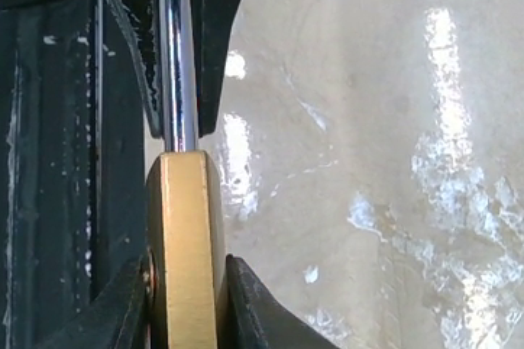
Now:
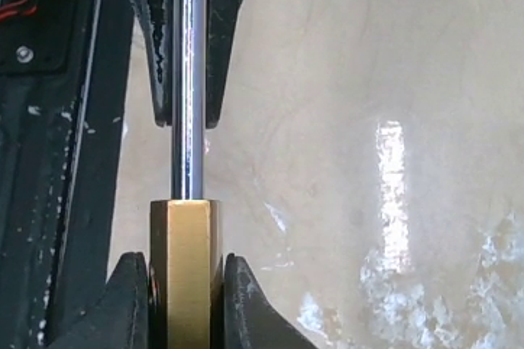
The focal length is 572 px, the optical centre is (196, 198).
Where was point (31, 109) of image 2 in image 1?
[46, 39]
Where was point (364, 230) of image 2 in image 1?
[411, 117]
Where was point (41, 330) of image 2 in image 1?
[87, 262]
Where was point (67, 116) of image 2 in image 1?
[83, 41]
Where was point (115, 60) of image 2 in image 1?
out of view
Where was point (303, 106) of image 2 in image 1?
out of view
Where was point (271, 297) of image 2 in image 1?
[317, 200]
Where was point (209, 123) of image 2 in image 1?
moved
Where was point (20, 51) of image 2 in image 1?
out of view
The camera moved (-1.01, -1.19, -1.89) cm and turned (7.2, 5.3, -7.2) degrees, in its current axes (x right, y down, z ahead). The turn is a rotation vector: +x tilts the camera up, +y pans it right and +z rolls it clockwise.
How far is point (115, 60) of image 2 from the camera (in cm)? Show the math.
In image 1: out of view, so can't triangulate
Depth ≈ 46.5 cm
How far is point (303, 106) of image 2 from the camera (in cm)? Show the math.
In image 1: out of view, so can't triangulate
Depth ≈ 41.6 cm
